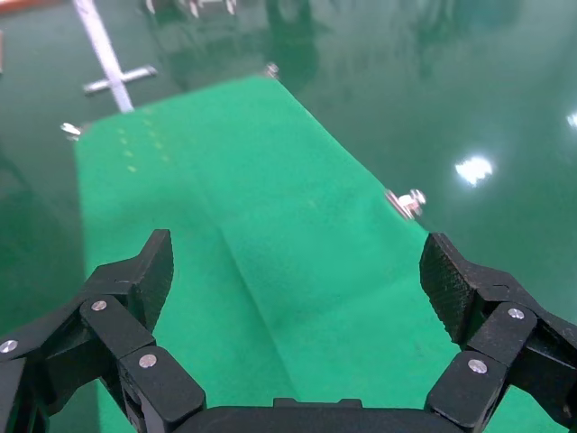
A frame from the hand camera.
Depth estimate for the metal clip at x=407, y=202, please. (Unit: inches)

29.5 in.

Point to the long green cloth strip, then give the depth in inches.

x=251, y=234, 29.0 in

